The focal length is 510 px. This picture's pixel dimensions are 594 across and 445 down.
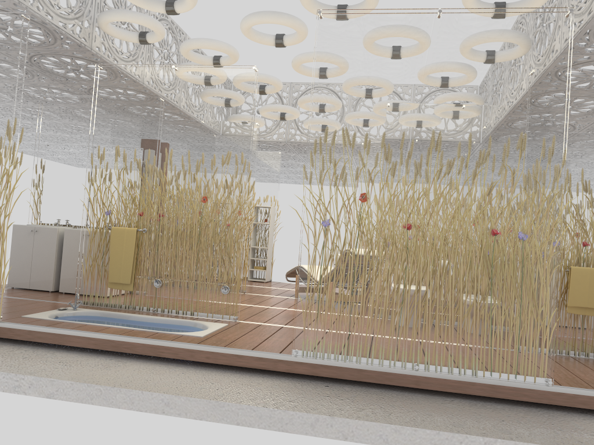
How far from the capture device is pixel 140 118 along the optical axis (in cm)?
545

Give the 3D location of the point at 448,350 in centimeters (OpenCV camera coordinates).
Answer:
(106, 90, 359)

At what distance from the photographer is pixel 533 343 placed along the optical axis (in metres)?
3.50

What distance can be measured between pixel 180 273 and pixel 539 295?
3.36 meters

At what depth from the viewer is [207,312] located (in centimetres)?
522

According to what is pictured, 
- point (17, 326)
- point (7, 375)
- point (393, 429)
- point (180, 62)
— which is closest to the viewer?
point (393, 429)

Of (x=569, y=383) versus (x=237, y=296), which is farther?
(x=237, y=296)

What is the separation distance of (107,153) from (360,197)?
309 cm

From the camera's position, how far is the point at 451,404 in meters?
3.46

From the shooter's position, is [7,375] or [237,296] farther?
[237,296]

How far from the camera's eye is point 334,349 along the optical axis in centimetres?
373

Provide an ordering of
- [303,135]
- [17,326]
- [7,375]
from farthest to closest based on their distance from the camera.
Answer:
[303,135] → [17,326] → [7,375]

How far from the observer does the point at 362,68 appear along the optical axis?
12.4 ft

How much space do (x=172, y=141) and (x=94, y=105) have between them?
1000 millimetres

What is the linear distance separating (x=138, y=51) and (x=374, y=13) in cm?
404

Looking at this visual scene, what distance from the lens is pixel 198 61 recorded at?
645 centimetres

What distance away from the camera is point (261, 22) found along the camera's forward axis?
5.12 metres

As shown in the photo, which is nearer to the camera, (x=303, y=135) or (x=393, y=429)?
(x=393, y=429)

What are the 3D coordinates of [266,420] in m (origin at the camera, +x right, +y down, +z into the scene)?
(-0.18, 1.20, 3.12)

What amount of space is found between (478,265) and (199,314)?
2.87 meters

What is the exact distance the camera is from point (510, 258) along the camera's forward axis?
3.55m

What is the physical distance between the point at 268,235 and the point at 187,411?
7.13 meters

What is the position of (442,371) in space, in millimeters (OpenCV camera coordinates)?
(1015, 1043, 3593)
